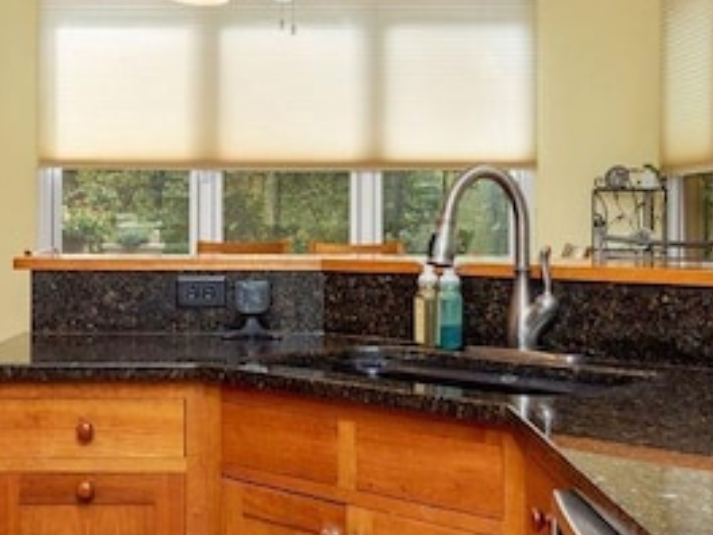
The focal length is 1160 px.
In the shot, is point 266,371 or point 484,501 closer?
point 484,501

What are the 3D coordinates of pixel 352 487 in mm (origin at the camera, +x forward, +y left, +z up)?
(1969, 8, -366)

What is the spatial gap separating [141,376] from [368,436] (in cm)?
50

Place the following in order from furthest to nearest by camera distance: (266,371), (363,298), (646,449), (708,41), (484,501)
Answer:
1. (708,41)
2. (363,298)
3. (266,371)
4. (484,501)
5. (646,449)

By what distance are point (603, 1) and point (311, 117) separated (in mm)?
1625

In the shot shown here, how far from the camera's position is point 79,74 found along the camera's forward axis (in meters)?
5.89

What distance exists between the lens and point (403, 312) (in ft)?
8.54

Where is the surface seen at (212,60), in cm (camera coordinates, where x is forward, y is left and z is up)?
(590, 74, 106)

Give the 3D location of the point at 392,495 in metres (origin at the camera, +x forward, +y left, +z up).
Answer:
(1.91, -0.06, -0.37)

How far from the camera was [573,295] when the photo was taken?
92.1 inches

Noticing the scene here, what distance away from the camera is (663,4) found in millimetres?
5968

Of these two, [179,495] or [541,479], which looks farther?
[179,495]

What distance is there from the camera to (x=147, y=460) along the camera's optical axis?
2.20 m

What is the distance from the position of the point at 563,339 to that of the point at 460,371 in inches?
8.8

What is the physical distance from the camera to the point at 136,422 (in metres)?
2.20

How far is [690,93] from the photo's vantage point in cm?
561

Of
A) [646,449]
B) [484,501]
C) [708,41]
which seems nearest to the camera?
[646,449]

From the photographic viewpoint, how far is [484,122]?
600 centimetres

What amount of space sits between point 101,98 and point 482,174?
3969mm

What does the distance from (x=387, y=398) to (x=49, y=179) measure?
448cm

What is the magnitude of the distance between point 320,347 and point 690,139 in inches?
145

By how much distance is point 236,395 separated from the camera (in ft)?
7.13

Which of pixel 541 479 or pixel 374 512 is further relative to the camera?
pixel 374 512
